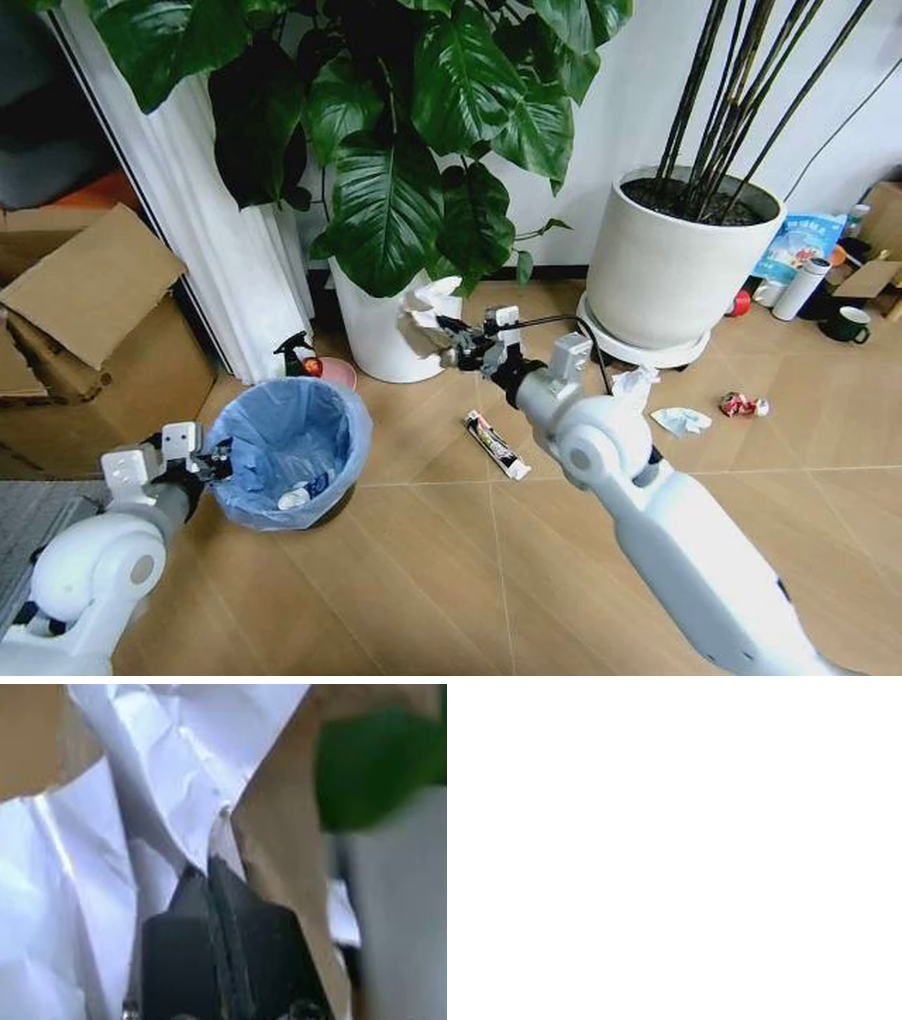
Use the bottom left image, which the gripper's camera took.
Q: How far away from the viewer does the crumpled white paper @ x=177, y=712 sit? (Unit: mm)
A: Depth: 158 mm.
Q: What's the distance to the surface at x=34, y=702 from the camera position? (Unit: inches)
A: Looks like 28.2 in.
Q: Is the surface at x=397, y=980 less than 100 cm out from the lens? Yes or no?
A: Yes
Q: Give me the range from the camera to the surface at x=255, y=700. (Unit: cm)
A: 15.8 cm from the camera.
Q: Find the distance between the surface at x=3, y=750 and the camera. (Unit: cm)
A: Its depth is about 67.8 cm.
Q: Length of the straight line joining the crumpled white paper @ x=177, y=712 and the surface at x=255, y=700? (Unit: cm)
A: 2.3 cm or so.
